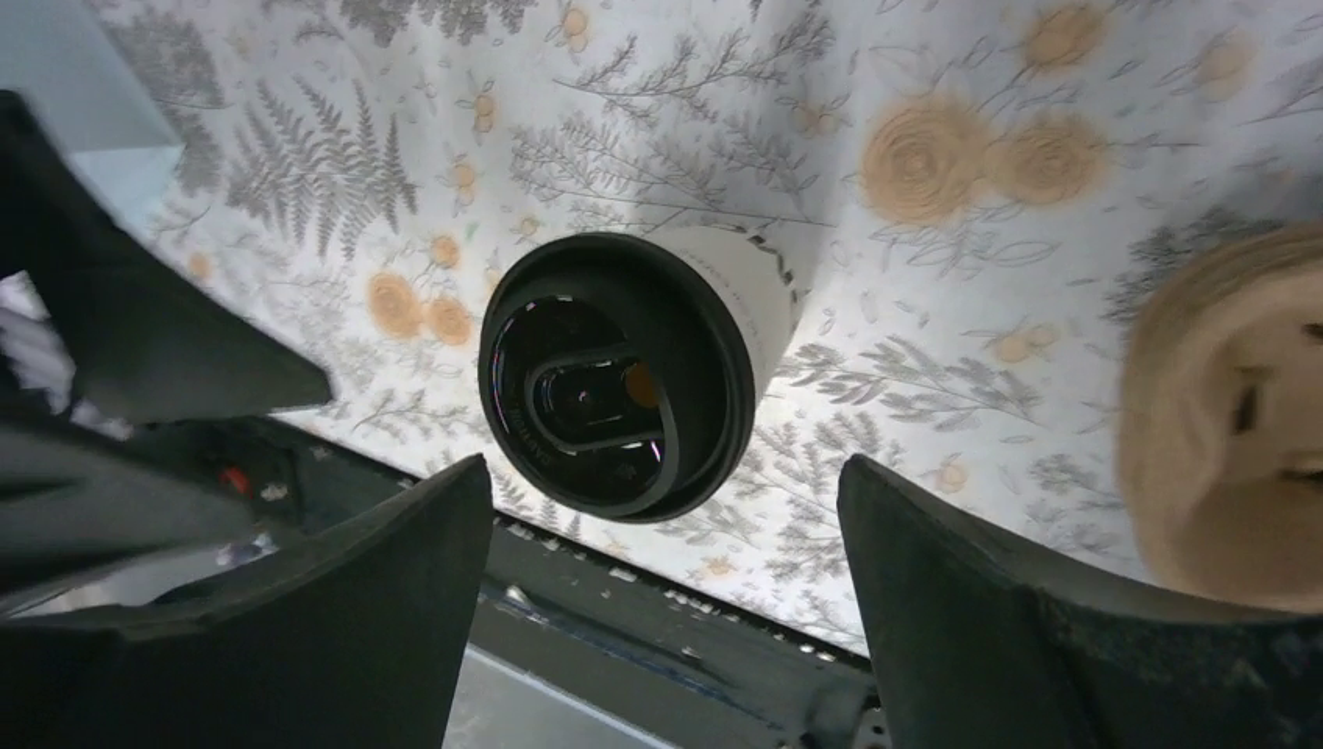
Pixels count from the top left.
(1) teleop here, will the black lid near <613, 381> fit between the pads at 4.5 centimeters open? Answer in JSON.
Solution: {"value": false}
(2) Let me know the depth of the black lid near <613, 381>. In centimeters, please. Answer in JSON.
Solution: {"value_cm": 18.4}
